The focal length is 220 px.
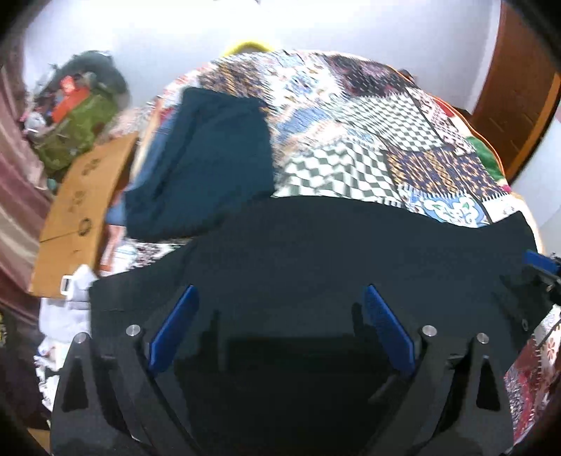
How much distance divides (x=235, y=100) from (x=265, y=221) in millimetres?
342

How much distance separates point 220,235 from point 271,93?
448 millimetres

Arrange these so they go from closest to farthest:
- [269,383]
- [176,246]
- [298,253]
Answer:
1. [269,383]
2. [298,253]
3. [176,246]

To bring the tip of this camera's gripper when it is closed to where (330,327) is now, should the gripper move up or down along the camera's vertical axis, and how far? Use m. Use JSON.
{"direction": "down", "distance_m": 0.032}

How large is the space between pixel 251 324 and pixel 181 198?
8.93 inches

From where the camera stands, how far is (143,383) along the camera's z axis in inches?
1.57

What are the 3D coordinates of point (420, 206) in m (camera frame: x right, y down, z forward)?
(0.196, -0.028, 0.259)

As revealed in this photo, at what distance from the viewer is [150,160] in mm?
331

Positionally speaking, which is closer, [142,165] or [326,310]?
[326,310]

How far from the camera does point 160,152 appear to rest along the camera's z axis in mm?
334

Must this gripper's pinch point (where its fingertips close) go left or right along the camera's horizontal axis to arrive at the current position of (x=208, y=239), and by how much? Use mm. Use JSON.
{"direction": "left", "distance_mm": 76}

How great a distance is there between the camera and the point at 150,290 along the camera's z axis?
203 millimetres

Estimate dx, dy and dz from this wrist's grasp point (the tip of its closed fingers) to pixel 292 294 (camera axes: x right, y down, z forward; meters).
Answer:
(0.008, 0.014, 0.019)

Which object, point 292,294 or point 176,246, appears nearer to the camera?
point 292,294

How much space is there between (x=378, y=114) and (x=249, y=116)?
291 millimetres

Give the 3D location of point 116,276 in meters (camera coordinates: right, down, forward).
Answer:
(-0.215, 0.067, 0.216)

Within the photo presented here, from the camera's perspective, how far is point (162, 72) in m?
0.98

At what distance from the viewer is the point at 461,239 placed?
0.605ft

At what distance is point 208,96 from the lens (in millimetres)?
372

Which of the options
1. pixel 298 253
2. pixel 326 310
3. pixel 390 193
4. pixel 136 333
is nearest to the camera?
pixel 136 333

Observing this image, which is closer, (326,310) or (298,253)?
(326,310)

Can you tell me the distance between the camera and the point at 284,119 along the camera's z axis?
417mm

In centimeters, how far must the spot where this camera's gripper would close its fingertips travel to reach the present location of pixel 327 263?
4.6

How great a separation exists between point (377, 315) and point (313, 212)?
11.7 cm

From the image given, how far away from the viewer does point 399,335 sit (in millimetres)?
66

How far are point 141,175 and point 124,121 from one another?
0.59 m

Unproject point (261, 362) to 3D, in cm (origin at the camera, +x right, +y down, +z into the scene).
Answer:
(-1.4, 9.2, 12.3)
